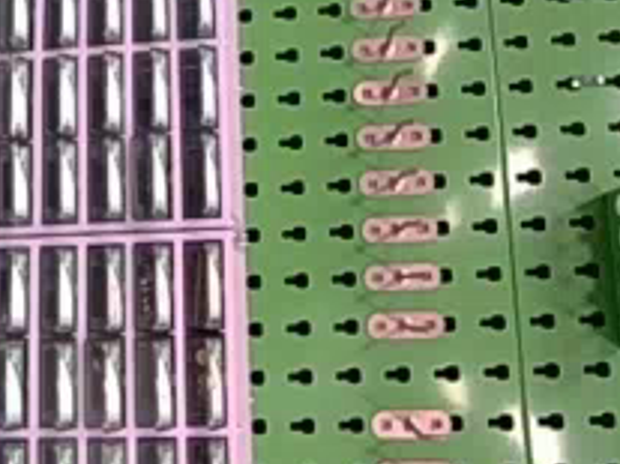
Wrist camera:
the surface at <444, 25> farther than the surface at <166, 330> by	7 in
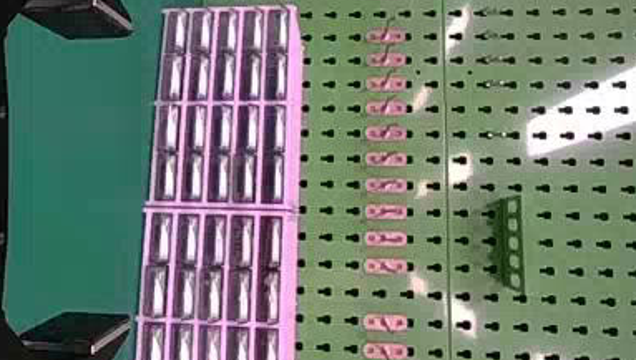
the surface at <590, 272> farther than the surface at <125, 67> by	6 in
